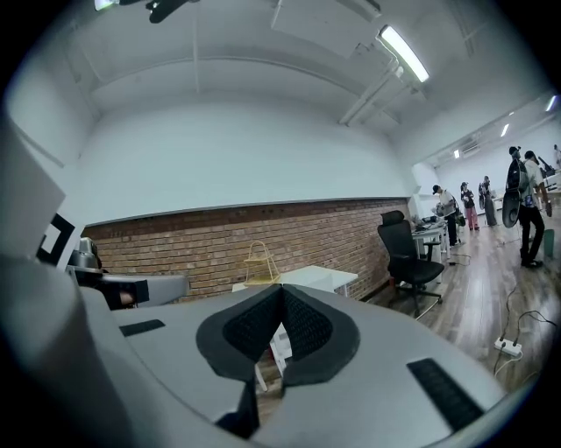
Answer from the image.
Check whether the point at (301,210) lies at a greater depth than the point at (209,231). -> yes
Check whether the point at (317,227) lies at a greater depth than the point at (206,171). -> yes
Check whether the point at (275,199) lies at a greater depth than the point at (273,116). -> no
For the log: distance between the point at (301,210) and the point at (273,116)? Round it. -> approximately 1.2 m
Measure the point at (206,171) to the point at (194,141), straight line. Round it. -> approximately 0.4 m
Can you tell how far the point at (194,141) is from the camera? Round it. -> approximately 1.1 m
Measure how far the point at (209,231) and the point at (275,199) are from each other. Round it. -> approximately 0.7 m
